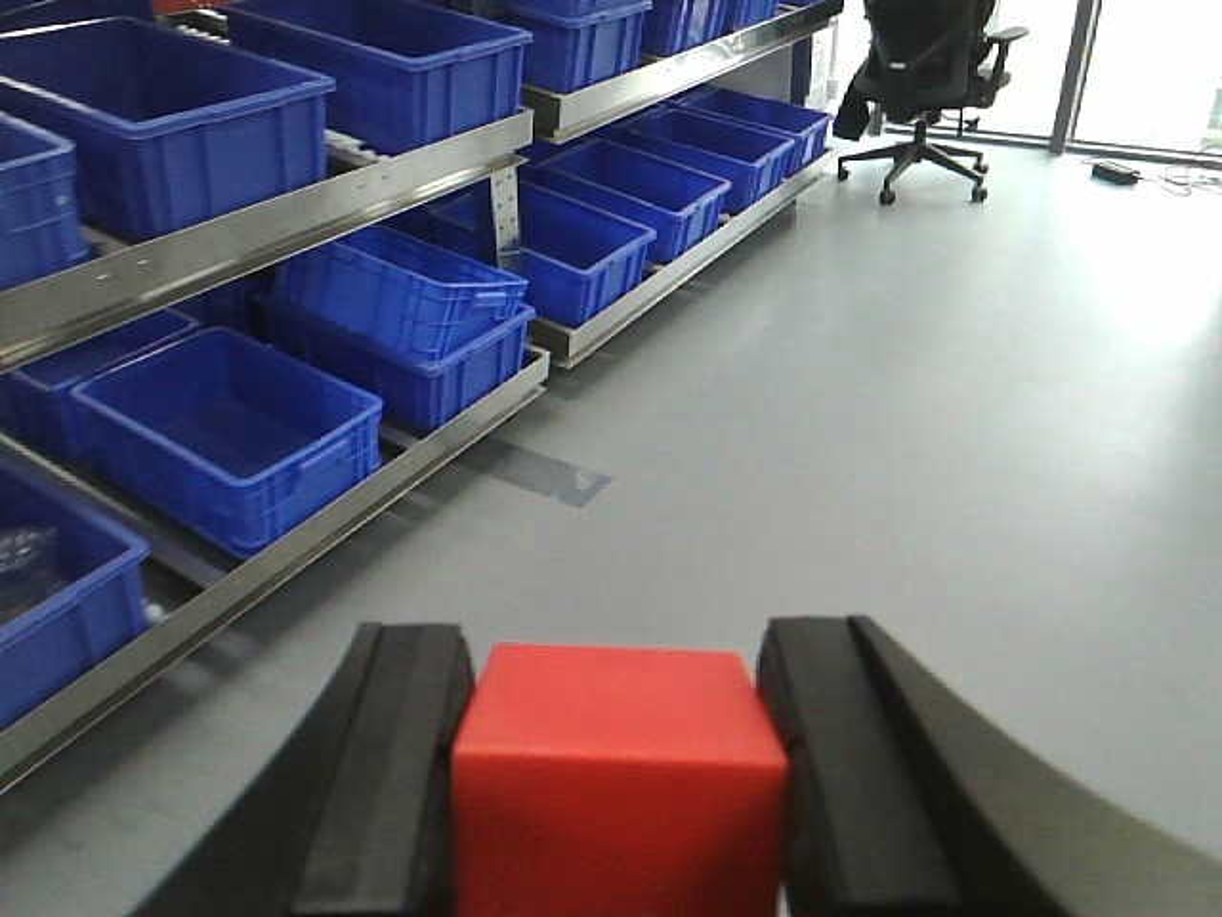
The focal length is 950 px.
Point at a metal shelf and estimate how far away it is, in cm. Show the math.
Location: (285, 224)
Endpoints: (252, 206), (273, 262)
Apparent size = √((273 − 252)² + (262 − 206)²) = 60 px
Actual size ≈ 8.9 cm
Depth = focal length × actual size / apparent size = 950 × 8.9 / 60 = 140.9 cm
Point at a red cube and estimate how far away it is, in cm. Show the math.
Location: (623, 772)
Endpoints: (453, 780), (785, 780)
Apparent size = 785 − 453 = 332 px
Actual size ≈ 3.3 cm
Depth = focal length × actual size / apparent size = 950 × 3.3 / 332 = 9.4 cm
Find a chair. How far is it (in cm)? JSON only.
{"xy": [927, 79], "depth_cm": 352.9}
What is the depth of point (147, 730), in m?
1.522
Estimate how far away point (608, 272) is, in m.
2.256
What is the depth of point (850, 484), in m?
2.027
